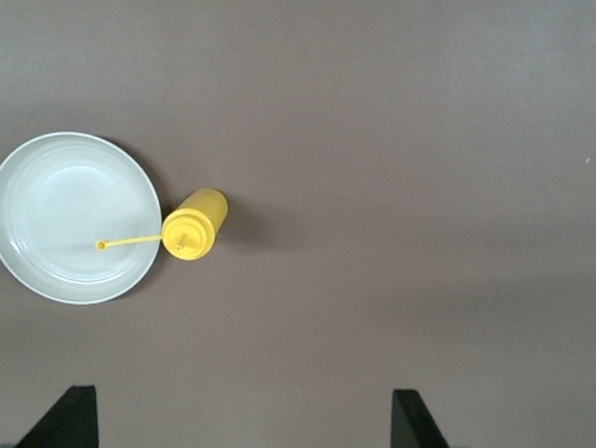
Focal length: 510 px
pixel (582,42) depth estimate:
0.56 m
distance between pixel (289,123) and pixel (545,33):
0.30 m
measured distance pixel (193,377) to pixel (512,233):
0.42 m
